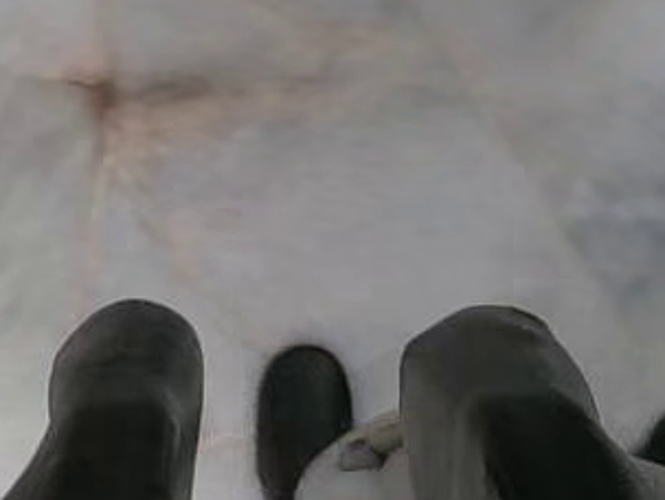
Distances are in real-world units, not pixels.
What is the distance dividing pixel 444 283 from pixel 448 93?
13.1 cm

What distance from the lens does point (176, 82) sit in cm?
61.2

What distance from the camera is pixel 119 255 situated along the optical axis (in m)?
0.604

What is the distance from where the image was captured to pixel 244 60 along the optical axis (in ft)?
2.029

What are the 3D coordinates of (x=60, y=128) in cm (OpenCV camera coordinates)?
(-18.6, -8.4, 60.2)

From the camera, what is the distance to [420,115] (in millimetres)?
632

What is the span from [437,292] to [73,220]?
0.257 metres

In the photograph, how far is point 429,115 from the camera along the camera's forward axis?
632 millimetres

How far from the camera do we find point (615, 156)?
0.648m

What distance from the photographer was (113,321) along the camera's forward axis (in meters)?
0.109

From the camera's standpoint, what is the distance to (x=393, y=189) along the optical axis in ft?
2.059

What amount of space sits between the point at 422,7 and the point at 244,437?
1.052 feet

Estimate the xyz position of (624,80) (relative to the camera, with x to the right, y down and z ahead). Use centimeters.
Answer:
(20.1, -11.7, 65.1)

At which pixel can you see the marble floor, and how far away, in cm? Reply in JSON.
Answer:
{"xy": [192, 51], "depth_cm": 61.4}

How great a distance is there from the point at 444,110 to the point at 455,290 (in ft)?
0.408
